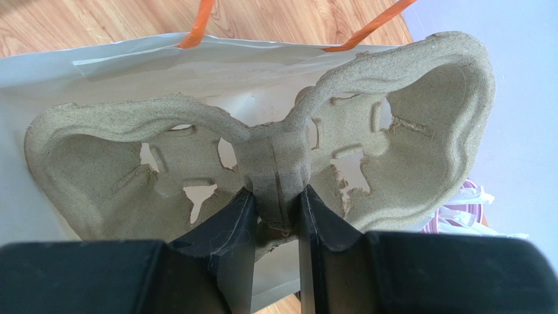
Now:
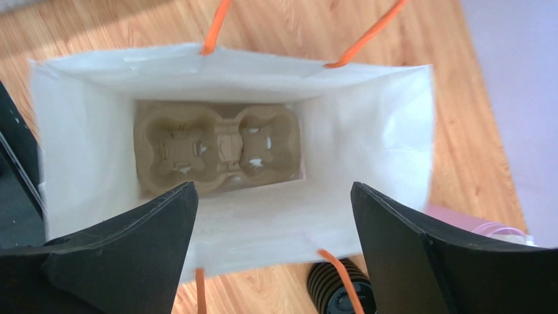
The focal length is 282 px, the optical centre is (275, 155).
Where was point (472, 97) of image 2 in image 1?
hidden
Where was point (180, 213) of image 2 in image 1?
on the gripper
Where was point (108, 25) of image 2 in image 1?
out of view
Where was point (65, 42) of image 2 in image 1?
out of view
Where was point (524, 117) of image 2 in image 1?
hidden
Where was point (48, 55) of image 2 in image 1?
out of view
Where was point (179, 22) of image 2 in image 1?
[70, 19]
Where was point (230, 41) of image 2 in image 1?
[142, 34]
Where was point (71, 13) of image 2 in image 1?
out of view
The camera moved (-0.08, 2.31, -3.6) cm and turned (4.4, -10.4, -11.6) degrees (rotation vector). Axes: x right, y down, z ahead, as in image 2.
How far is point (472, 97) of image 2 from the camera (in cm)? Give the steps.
Match in image 1: hidden, so can't triangulate
Depth ≈ 52.2 cm
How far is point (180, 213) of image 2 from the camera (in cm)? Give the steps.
Match in image 1: it moves with the camera, so can't triangulate
Depth ≈ 12.2 cm
